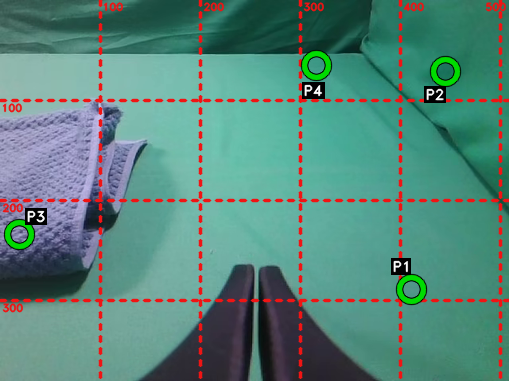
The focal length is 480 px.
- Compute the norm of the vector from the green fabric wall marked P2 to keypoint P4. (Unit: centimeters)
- 20.5 cm.
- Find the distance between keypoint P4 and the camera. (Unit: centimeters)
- 67.9 cm.
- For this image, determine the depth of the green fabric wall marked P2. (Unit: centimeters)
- 51.6 cm.
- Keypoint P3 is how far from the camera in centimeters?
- 32.1 cm.
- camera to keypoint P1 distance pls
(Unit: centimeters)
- 33.3 cm.
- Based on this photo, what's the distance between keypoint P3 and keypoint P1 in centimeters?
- 26.6 cm.
